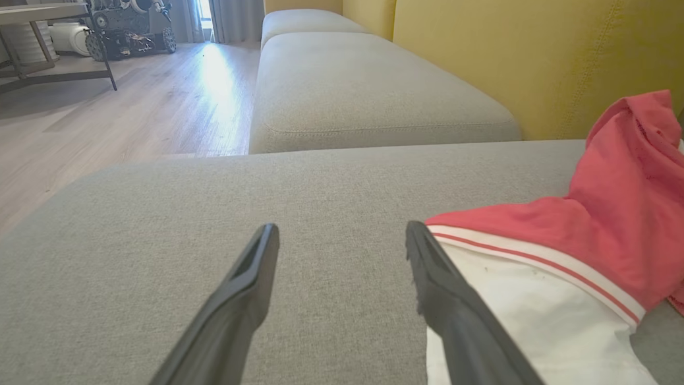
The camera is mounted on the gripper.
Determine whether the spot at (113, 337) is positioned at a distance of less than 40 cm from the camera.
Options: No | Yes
Yes
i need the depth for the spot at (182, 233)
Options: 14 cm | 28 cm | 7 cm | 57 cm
28 cm
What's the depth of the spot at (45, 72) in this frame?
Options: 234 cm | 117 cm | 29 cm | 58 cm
234 cm
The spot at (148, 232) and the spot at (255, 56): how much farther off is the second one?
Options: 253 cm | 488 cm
253 cm
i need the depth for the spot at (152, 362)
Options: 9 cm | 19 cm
19 cm
